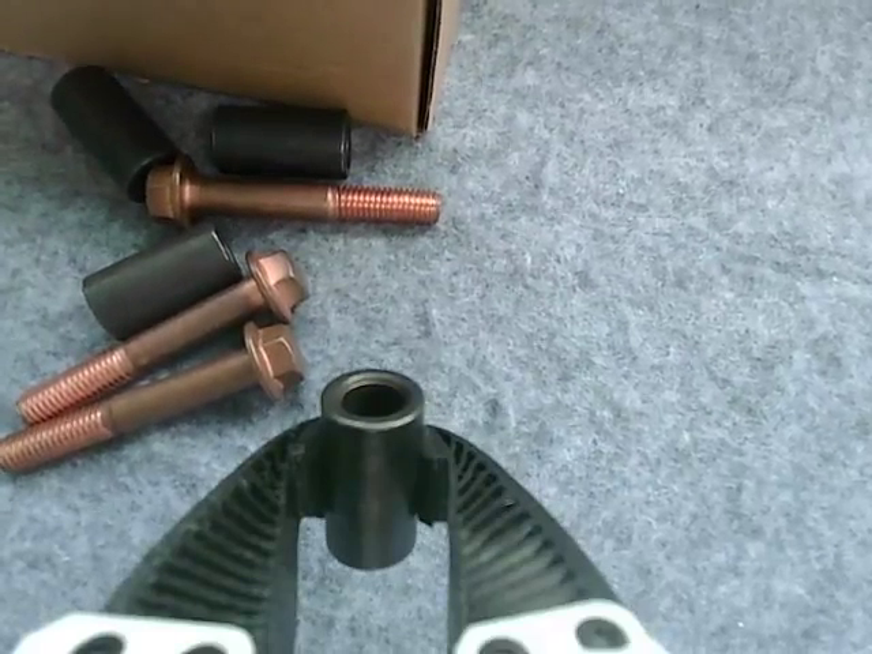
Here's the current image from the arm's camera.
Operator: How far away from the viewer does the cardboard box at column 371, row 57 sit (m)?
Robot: 0.142 metres
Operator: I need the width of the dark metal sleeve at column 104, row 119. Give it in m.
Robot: 0.017 metres
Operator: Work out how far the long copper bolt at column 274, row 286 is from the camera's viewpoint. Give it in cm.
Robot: 14.9 centimetres
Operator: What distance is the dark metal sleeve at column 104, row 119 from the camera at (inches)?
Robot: 6.2 inches
